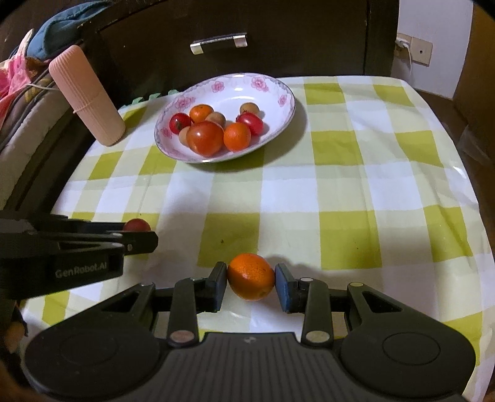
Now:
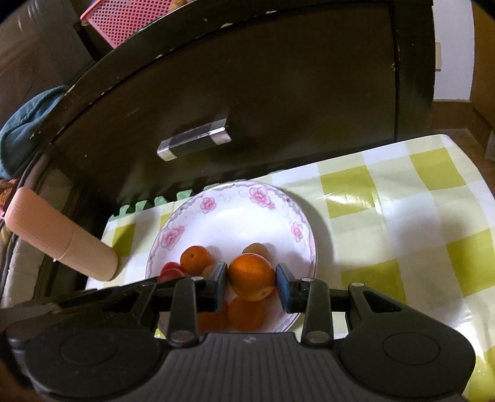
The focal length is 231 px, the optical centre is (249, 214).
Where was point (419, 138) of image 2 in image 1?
[382, 77]
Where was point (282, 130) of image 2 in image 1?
[282, 47]
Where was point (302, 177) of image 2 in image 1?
[291, 83]
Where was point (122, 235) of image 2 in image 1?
[132, 115]
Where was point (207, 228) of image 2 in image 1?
[213, 102]
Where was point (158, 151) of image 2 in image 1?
[191, 45]
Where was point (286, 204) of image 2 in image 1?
[277, 86]
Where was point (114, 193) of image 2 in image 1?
[132, 84]
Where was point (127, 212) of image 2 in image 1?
[140, 101]
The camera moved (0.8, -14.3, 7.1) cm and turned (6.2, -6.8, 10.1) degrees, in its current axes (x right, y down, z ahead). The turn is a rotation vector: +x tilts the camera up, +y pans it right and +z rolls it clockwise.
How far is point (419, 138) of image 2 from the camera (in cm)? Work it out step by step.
Same point in image 1: (382, 77)
Lens distortion: too large to triangulate
Depth ≈ 21.1 cm
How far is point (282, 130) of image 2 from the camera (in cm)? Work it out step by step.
Same point in image 1: (282, 47)
Lens distortion: too large to triangulate
Depth ≈ 23.6 cm
